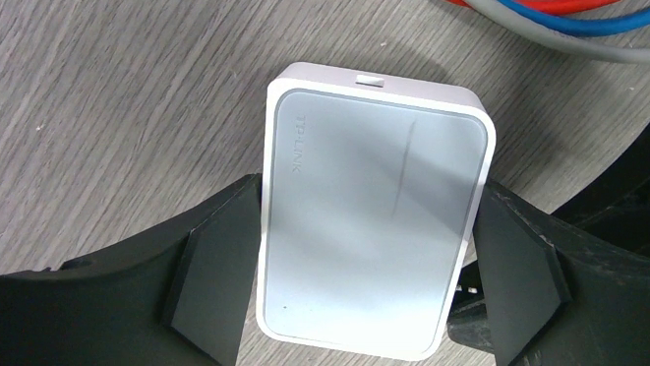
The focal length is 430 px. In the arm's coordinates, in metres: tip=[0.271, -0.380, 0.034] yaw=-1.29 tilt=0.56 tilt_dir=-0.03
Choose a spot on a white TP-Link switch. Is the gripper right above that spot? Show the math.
White TP-Link switch: pixel (373, 209)
Going straight down, the gripper lands at: (363, 183)
Error right in the picture ≈ 0.000 m
Error up in the picture ≈ -0.003 m
Picture right, in the arm's axes = (cos(yaw), sin(yaw)) = (cos(-1.29), sin(-1.29)) = (0.277, -0.961)
Picture up, in the arm's axes = (-sin(yaw), cos(yaw)) = (0.961, 0.277)
Move = error right * picture right + error up * picture up = 0.000 * (0.277, -0.961) + (-0.003) * (0.961, 0.277) = (-0.003, -0.001) m
Target = tip + move = (0.271, -0.380) + (-0.003, -0.001) = (0.268, -0.381) m
Length of the move = sqrt((-0.003)^2 + (-0.001)^2) = 0.003 m
Lined up (within 0.02 m)? 0.003 < 0.02, so yes
